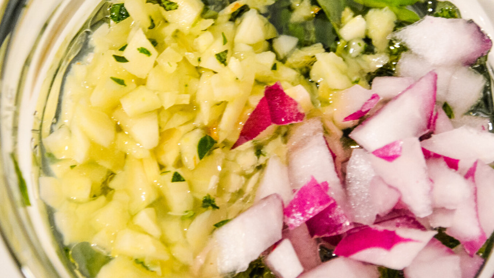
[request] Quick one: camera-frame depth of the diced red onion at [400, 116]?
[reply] Approximately 108 mm.
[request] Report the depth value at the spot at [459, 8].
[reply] Approximately 127 mm.
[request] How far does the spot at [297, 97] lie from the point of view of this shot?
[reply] Approximately 112 mm.
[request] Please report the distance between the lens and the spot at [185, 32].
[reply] Approximately 115 mm.
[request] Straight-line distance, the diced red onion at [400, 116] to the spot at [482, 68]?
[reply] Approximately 24 mm.
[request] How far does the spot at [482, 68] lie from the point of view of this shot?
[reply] Approximately 122 mm.
